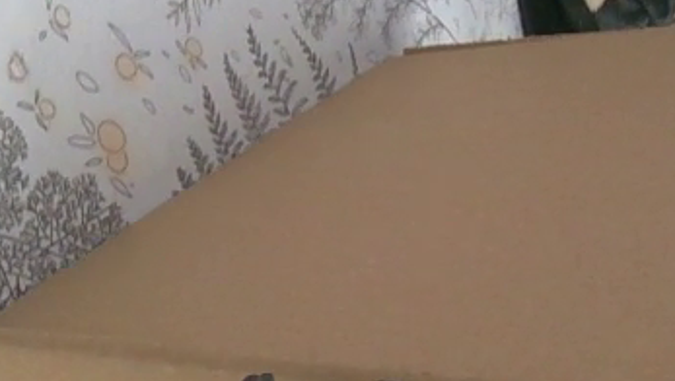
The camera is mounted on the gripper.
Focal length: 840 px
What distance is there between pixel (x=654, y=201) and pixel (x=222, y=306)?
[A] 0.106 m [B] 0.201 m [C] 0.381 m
A
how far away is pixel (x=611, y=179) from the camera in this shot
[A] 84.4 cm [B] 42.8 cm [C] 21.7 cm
C
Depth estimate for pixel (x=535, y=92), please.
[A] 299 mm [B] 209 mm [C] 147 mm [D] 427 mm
A
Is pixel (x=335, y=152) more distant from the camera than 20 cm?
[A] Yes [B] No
A
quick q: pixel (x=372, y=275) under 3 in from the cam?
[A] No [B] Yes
A
